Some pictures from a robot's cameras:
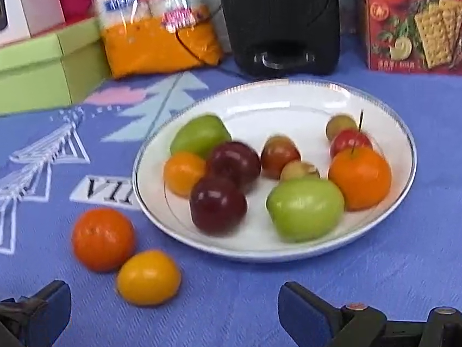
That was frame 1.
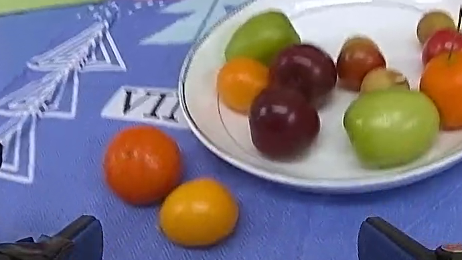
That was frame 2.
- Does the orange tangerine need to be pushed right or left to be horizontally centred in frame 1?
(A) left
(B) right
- B
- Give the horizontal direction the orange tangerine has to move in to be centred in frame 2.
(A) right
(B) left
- A
